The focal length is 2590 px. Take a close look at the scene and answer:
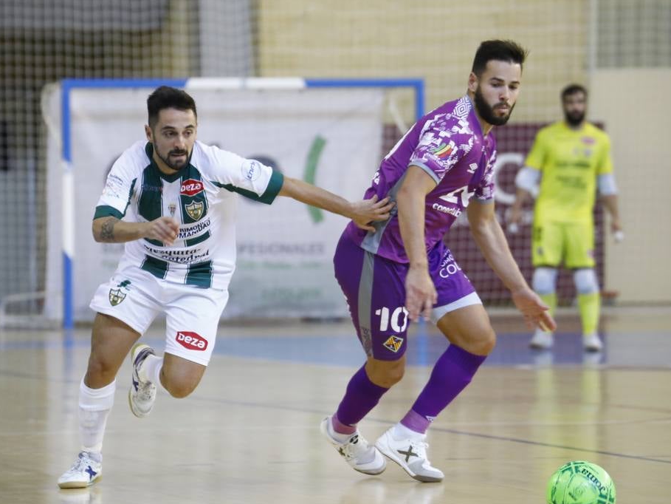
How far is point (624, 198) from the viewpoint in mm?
36627

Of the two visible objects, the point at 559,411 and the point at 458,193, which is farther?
the point at 559,411

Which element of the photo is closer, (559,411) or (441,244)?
(441,244)

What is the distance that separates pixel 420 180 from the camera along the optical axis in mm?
10575

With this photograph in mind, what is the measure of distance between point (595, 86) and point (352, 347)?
1323cm

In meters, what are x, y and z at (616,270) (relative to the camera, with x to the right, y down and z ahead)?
(3.97, 0.27, 36.73)

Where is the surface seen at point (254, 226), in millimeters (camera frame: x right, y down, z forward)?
(-910, -285, 29066)

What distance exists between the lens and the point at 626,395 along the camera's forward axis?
17389mm

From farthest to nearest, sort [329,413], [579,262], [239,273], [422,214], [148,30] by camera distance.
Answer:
[148,30] → [239,273] → [579,262] → [329,413] → [422,214]

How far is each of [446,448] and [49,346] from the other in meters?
12.3

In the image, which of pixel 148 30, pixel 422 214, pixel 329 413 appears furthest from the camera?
pixel 148 30

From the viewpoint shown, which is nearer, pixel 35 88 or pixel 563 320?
pixel 563 320

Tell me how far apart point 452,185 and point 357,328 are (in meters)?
0.81

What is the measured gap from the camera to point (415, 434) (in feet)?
37.0

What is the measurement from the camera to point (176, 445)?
13234mm

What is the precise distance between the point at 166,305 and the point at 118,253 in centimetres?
1691

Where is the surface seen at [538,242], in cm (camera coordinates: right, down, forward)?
(187, -9, 2391)

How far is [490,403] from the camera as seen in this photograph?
54.5 feet

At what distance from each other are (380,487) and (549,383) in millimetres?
7742

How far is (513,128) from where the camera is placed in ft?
110

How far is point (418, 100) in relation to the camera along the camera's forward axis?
29.7m

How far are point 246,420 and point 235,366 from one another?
6121mm

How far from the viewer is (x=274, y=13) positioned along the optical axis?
35396 mm
